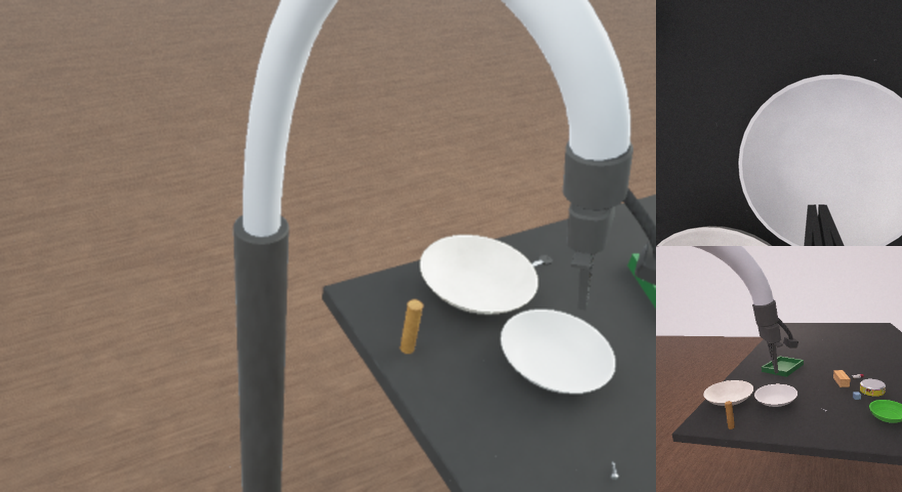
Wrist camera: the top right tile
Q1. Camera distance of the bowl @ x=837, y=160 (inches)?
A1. ~7 in

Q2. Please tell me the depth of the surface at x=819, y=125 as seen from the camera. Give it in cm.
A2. ~18 cm

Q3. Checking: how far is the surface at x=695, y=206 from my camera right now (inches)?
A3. ~9 in

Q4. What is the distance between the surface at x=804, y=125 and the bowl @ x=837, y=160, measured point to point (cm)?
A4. ~4 cm

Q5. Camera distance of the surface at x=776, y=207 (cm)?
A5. ~19 cm

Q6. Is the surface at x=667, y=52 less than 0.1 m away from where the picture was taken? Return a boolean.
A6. False

